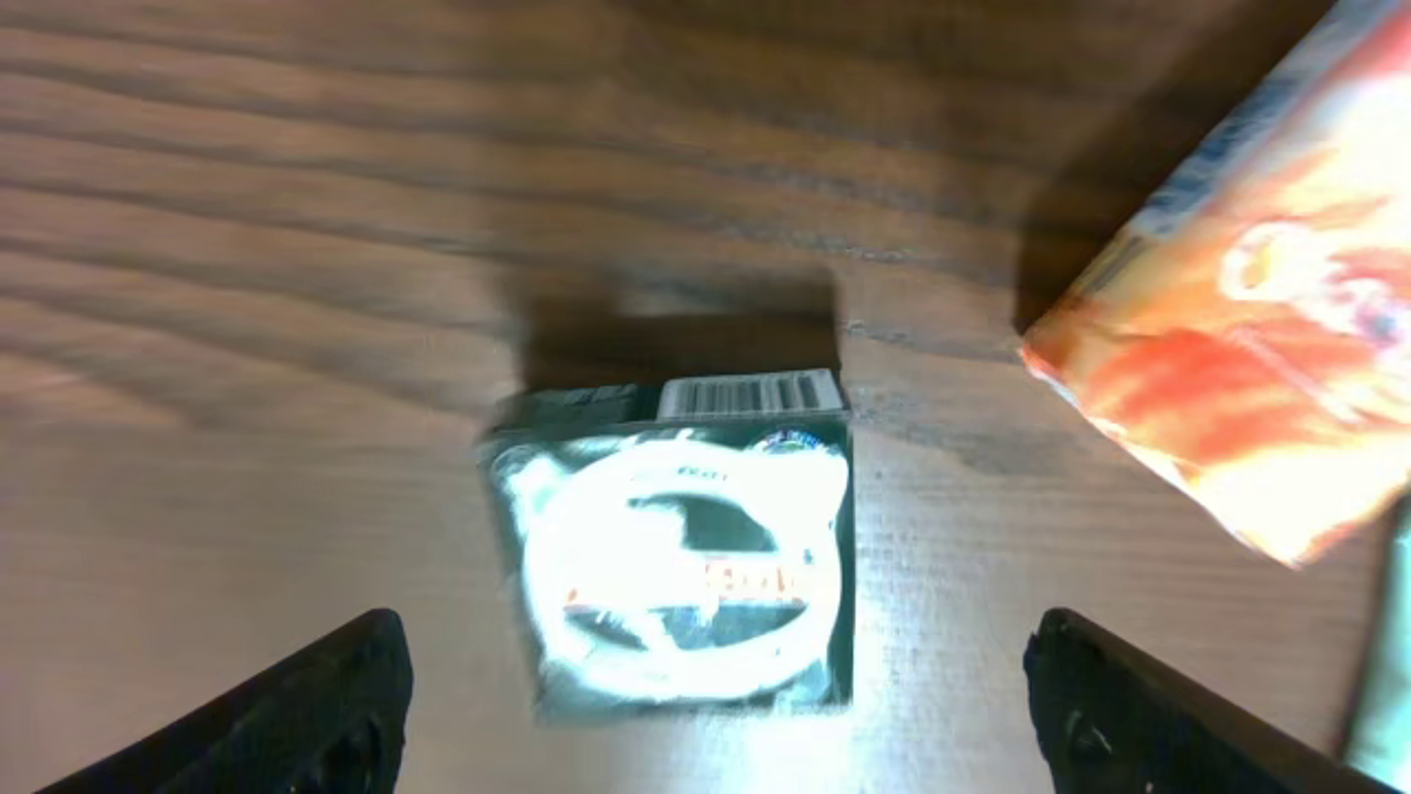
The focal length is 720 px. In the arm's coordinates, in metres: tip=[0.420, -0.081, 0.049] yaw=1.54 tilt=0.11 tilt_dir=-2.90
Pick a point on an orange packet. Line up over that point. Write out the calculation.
Orange packet: at (1222, 342)
Where the gripper would land: (708, 547)
Offset right in the picture ≈ 0.075 m
Offset up in the picture ≈ 0.037 m
Picture right, in the arm's axes = (cos(yaw), sin(yaw)) = (cos(1.54), sin(1.54)) = (0.031, 1.000)
Picture up, in the arm's axes = (-sin(yaw), cos(yaw)) = (-1.000, 0.031)
Move = offset right × picture right + offset up × picture up = 0.075 × (0.031, 1.000) + 0.037 × (-1.000, 0.031) = (-0.035, 0.076) m
Target = tip + move = (0.420, -0.081) + (-0.035, 0.076) = (0.385, -0.005) m
Distance to move = √((-0.035)² + 0.076²) = 0.084 m
Already lined up (within 0.02 m)? 0.084 ≥ 0.02, so no
